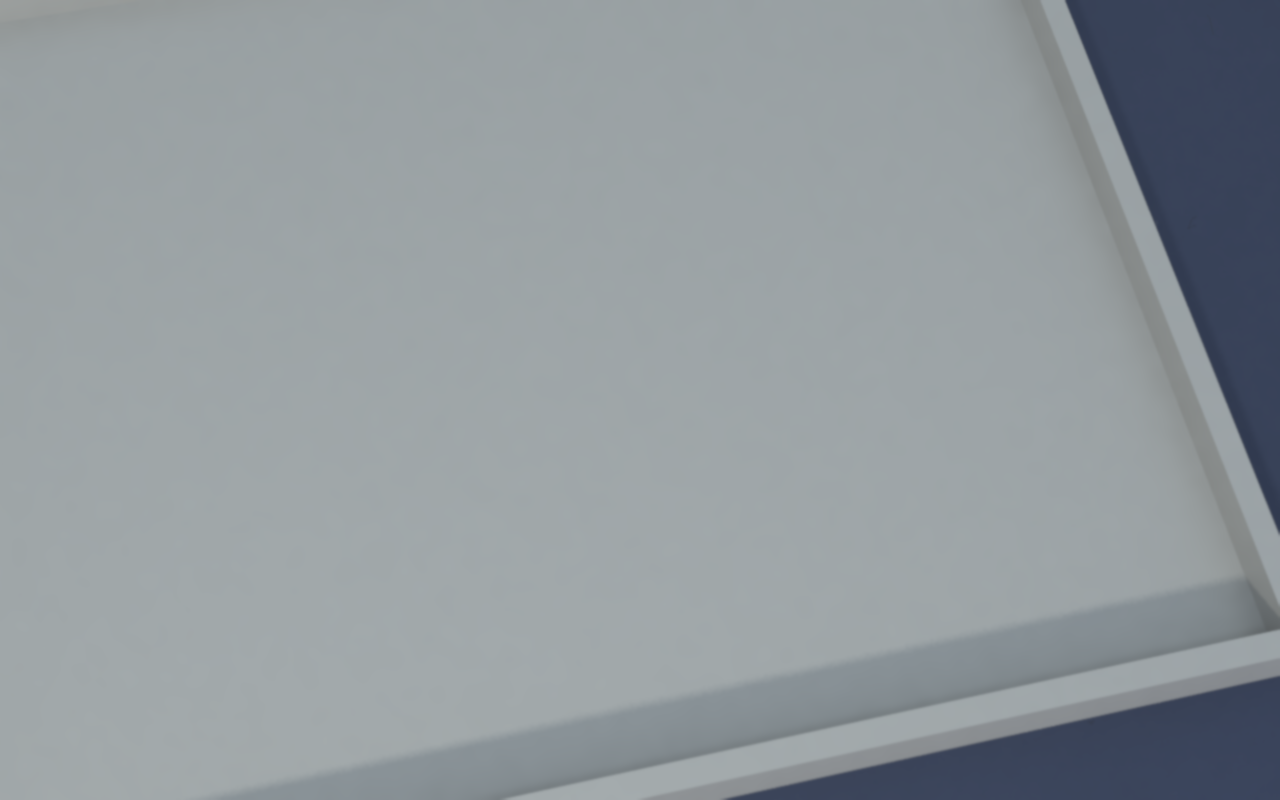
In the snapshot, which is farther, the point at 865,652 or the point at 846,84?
the point at 846,84

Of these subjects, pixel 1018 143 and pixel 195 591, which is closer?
pixel 195 591

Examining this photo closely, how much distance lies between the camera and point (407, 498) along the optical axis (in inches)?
14.42

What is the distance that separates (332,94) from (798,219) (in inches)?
3.71

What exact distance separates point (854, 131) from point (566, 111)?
0.057 meters

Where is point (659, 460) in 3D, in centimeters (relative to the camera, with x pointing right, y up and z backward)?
(0.4, -1.1, -37.2)

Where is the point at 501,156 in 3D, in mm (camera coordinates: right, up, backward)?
(-27, 47, -399)

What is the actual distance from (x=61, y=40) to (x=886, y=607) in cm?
19.5

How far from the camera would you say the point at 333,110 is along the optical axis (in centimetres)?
40.2

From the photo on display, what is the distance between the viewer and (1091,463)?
375mm

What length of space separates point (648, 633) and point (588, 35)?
127 millimetres

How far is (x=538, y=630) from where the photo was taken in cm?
35.6

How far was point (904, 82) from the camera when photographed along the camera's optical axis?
411 millimetres

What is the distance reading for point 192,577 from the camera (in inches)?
14.08

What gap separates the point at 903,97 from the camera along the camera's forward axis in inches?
16.13

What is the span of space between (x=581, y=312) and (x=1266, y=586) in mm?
132

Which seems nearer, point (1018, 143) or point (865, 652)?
point (865, 652)

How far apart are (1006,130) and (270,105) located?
144 mm

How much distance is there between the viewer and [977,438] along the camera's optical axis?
37.7 centimetres

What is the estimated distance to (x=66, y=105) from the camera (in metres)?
0.400

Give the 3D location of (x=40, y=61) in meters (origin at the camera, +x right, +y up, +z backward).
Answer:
(-0.117, 0.066, -0.404)
